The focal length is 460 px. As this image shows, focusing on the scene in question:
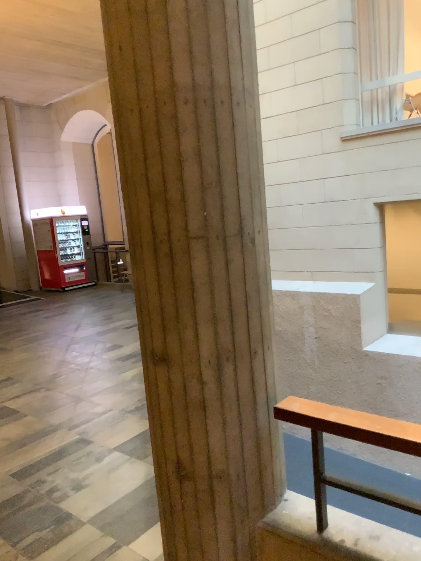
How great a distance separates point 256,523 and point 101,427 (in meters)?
2.22

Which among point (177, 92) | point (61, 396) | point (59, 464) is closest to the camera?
point (177, 92)

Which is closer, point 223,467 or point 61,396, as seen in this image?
point 223,467

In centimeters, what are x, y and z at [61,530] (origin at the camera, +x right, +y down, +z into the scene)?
(-78, 136, 246)

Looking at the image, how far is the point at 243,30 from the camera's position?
158 cm

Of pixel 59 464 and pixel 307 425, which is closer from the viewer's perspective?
pixel 307 425

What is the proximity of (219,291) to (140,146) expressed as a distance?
55 cm

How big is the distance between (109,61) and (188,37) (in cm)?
31

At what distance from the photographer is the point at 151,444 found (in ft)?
5.95

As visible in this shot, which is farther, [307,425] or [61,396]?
[61,396]

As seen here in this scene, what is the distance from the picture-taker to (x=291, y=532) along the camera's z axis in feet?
5.38

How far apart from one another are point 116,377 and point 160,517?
3.03 metres

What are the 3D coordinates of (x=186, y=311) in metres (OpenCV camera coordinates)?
(-0.08, 0.13, 1.58)

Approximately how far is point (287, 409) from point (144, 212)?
0.85 m

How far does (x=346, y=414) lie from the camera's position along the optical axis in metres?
1.50

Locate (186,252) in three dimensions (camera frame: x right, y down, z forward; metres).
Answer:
(-0.08, -0.07, 1.55)

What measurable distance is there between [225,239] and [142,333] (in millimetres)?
491

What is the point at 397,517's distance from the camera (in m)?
1.64

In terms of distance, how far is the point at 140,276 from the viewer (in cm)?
167

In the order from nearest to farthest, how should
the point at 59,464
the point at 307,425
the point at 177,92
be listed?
the point at 177,92 → the point at 307,425 → the point at 59,464

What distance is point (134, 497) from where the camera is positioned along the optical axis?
106 inches

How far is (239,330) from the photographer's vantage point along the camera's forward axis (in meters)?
1.62

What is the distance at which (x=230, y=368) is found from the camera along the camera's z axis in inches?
64.1
